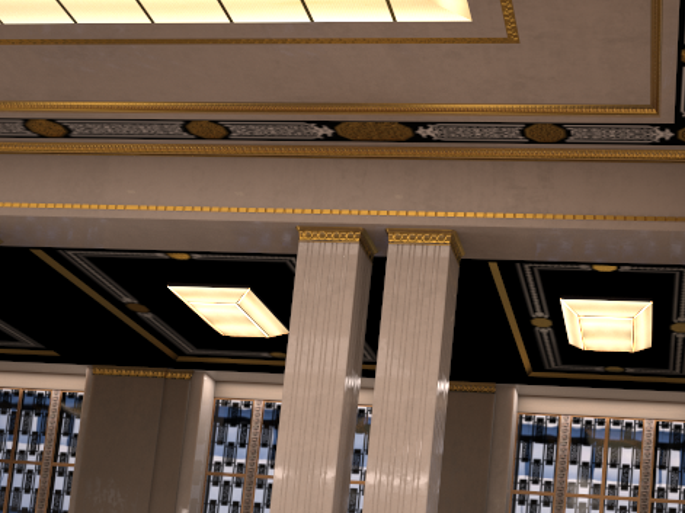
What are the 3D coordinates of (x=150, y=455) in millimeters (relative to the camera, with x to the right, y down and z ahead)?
(-3238, 3325, 21568)

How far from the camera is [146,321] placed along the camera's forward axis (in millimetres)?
19924

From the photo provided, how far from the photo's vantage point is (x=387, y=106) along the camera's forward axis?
45.8 ft

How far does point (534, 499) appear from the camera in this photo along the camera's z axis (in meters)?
20.5

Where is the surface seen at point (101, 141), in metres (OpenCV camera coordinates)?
(-2.76, -1.27, 15.53)

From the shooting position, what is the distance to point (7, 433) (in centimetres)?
2304

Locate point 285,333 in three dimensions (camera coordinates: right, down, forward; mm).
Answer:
(-864, 1173, 19743)

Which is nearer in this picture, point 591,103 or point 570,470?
point 591,103

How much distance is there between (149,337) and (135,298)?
1987 millimetres

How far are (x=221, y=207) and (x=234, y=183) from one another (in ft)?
1.00

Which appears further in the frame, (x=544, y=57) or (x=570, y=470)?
(x=570, y=470)

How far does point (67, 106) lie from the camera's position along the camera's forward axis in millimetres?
14855

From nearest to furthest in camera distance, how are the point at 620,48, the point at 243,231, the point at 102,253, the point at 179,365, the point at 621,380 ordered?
the point at 620,48, the point at 243,231, the point at 102,253, the point at 621,380, the point at 179,365

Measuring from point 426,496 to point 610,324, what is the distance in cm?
459

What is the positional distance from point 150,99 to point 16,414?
10.4 metres

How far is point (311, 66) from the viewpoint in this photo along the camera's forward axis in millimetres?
13363

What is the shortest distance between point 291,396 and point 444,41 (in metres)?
4.15

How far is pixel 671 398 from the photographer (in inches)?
800

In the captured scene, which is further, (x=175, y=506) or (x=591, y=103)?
(x=175, y=506)

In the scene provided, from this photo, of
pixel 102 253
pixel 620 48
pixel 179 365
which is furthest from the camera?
pixel 179 365

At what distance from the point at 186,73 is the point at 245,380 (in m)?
9.21

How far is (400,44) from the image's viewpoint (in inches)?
502

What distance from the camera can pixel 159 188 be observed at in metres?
15.3
